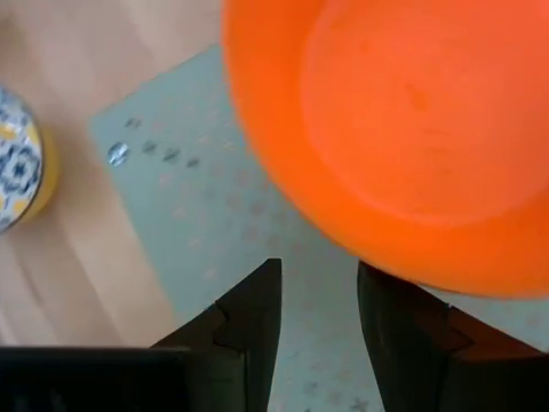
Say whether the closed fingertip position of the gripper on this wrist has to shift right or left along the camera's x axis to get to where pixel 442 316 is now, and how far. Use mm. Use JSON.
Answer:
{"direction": "right", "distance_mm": 17}

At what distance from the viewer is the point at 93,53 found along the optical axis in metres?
0.338

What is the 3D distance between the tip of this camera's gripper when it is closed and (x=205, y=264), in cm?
7.7

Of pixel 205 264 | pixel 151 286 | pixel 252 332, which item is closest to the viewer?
pixel 252 332

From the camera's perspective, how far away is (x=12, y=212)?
31.9 centimetres

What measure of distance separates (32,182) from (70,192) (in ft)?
0.101

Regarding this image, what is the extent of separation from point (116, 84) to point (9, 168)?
4.68 inches

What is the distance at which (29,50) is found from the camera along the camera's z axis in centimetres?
34.8

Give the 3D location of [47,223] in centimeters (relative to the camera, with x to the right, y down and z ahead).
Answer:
(-20.3, 1.6, 33.7)

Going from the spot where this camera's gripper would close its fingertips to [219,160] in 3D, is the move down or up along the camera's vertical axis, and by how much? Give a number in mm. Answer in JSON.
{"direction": "up", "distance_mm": 41}

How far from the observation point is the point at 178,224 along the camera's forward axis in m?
0.172

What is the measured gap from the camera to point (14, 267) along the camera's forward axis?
0.341m

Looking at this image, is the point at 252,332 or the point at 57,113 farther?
the point at 57,113

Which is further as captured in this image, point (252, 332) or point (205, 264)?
point (205, 264)

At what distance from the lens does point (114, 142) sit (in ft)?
0.592

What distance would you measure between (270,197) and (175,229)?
46 mm

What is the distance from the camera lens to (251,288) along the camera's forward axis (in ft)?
0.268

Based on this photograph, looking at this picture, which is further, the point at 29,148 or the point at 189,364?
the point at 29,148

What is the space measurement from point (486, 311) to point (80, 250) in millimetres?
316

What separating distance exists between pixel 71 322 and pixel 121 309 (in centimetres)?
4.9

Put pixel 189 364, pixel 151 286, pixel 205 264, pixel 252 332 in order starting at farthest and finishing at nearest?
pixel 151 286 > pixel 205 264 > pixel 252 332 > pixel 189 364

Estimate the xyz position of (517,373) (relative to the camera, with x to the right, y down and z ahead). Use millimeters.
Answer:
(30, 21, 44)

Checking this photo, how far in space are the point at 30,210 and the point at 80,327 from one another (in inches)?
4.50

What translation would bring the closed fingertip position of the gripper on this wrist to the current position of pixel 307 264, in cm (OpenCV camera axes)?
(0.1, 0.7, 6.4)

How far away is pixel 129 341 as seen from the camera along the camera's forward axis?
32.0 centimetres

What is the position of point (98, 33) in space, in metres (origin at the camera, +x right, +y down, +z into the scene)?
(-0.157, -0.154, 0.338)

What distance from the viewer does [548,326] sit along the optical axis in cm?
14.9
